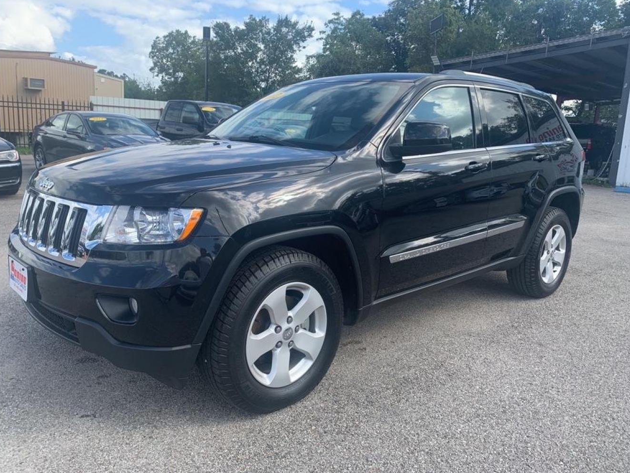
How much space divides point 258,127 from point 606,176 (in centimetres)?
1663

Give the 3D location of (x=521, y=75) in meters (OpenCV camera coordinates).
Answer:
(7.41, -5.78, 19.65)

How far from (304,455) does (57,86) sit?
2919 cm

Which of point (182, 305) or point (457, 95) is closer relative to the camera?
point (182, 305)

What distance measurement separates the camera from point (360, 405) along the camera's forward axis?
2876 mm

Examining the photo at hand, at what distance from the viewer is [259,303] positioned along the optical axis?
2.55 m

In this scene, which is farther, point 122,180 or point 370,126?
point 370,126

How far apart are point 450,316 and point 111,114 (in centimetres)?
873

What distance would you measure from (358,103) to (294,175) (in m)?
0.99

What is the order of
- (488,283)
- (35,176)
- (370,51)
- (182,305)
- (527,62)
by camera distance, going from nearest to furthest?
(182,305)
(35,176)
(488,283)
(527,62)
(370,51)

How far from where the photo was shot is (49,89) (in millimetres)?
26908

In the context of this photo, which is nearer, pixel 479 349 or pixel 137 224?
pixel 137 224

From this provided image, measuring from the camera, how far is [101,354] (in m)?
2.45

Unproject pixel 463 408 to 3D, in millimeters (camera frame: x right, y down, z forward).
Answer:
(785, 911, 2894)

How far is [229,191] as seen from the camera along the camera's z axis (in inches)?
97.7

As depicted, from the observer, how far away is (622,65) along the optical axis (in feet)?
55.4

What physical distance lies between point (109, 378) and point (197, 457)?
2.99 ft

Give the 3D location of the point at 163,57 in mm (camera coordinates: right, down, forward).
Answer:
(-21509, -25416, 76549)

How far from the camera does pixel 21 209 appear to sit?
3.15 meters

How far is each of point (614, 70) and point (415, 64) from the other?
44.5 feet

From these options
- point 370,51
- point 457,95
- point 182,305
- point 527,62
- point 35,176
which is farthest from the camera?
point 370,51

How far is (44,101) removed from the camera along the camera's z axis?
2502 centimetres

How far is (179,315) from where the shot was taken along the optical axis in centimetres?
235
